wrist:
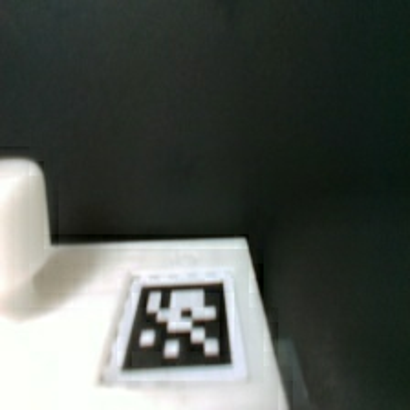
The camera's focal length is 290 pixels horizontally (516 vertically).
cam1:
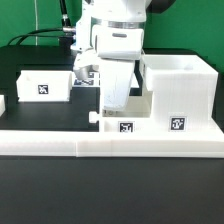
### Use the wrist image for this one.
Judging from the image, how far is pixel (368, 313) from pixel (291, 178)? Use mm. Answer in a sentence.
The 3D distance between pixel (368, 313) and pixel (291, 178) comes to 40 mm.

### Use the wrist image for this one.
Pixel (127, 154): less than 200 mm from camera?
yes

